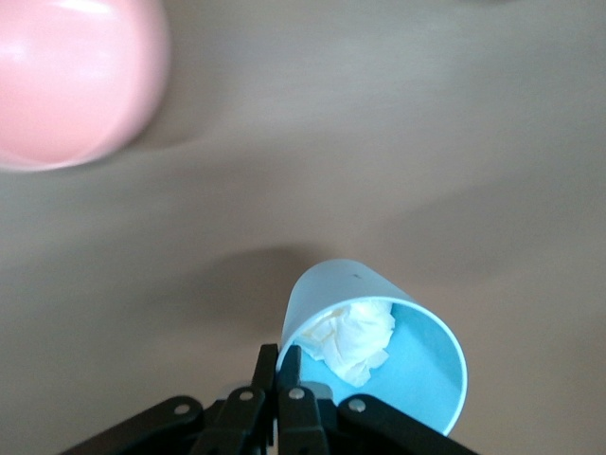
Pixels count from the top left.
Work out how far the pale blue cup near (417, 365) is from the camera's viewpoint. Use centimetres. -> I'd estimate 17.9 cm.
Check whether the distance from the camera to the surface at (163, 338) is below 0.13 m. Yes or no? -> no
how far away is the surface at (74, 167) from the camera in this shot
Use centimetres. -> 25.4 cm, roughly.
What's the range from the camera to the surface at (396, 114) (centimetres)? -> Looks like 25.7 cm.
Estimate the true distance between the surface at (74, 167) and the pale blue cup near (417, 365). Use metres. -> About 0.254 m.
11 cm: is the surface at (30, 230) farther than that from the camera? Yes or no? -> yes
